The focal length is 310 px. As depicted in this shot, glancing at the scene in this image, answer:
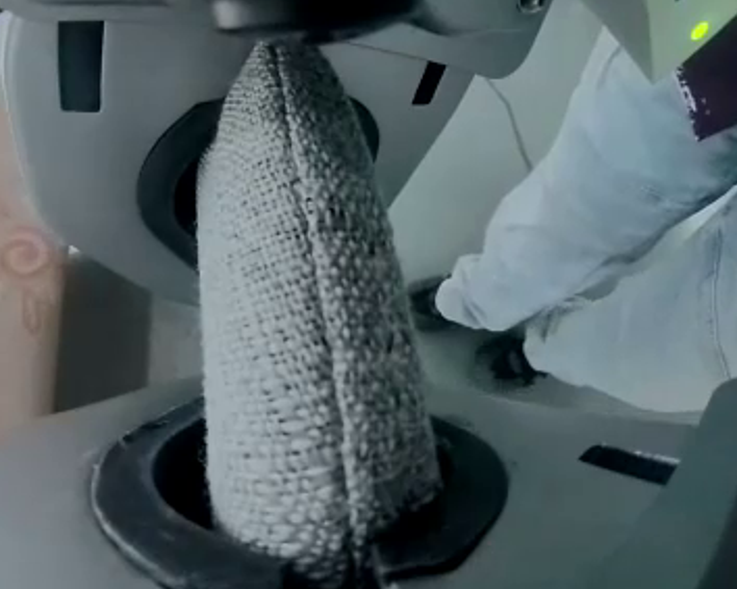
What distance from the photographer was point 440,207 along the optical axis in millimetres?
870

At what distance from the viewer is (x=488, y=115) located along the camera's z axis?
0.938 metres

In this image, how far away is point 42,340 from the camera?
0.725 feet

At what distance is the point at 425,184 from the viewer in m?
0.879

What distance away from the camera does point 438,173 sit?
88.7 cm

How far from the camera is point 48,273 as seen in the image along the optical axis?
230 millimetres

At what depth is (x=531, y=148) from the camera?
0.927 meters

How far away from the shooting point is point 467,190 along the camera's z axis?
2.906ft

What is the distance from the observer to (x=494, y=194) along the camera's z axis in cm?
89.2
